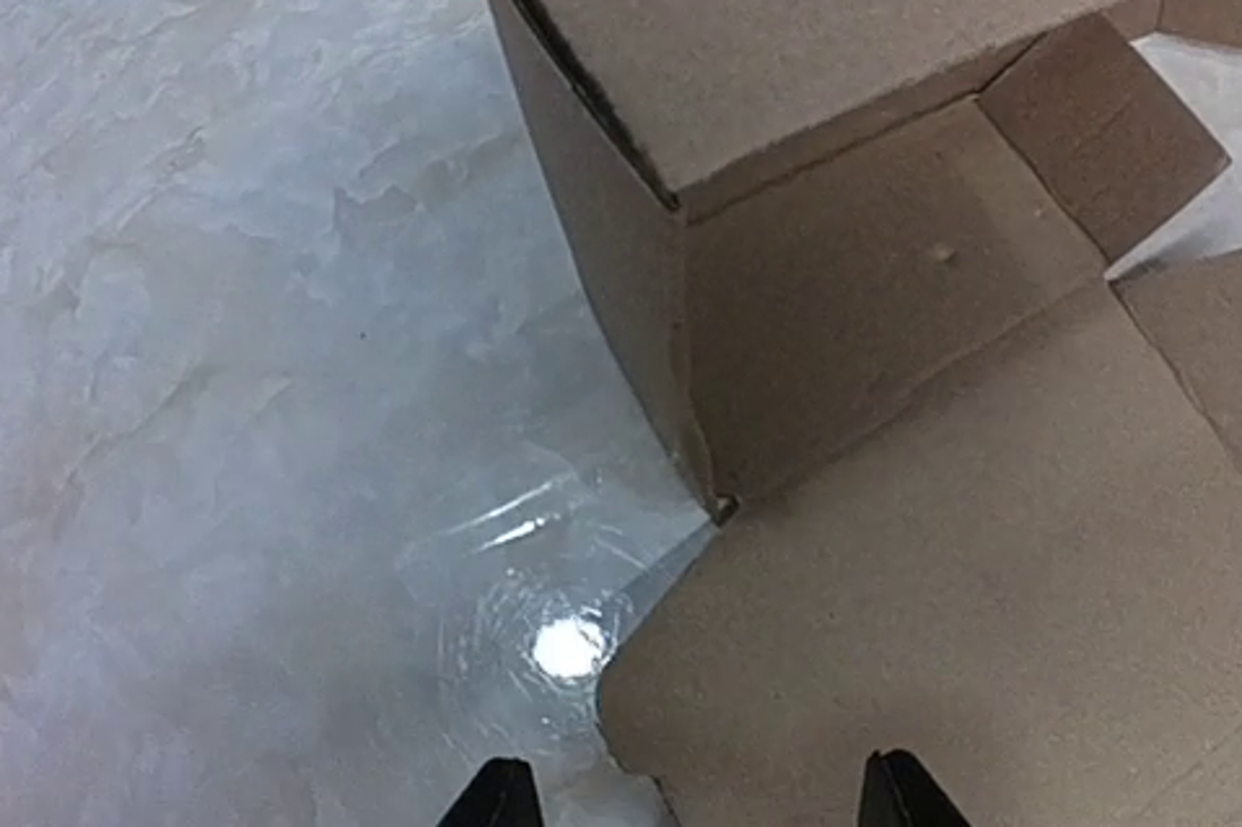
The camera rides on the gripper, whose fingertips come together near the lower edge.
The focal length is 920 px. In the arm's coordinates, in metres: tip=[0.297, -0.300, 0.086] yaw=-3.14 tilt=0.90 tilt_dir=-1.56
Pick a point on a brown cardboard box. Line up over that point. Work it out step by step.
Brown cardboard box: at (703, 117)
Spot straight below the gripper: (705, 778)
Error right in the picture ≈ 0.003 m
Error up in the picture ≈ 0.069 m
Picture right, in the arm's axes = (cos(yaw), sin(yaw)) = (cos(-3.14), sin(-3.14)) = (-1.000, -0.002)
Picture up, in the arm's axes = (-sin(yaw), cos(yaw)) = (0.002, -1.000)
Move = error right × picture right + error up × picture up = 0.003 × (-1.000, -0.002) + 0.069 × (0.002, -1.000) = (-0.003, -0.069) m
New position = tip + move = (0.297, -0.300) + (-0.003, -0.069) = (0.294, -0.369) m
Length of the move = √((-0.003)² + (-0.069)²) = 0.069 m
Already lined up (within 0.02 m)? 0.069 ≥ 0.02, so no
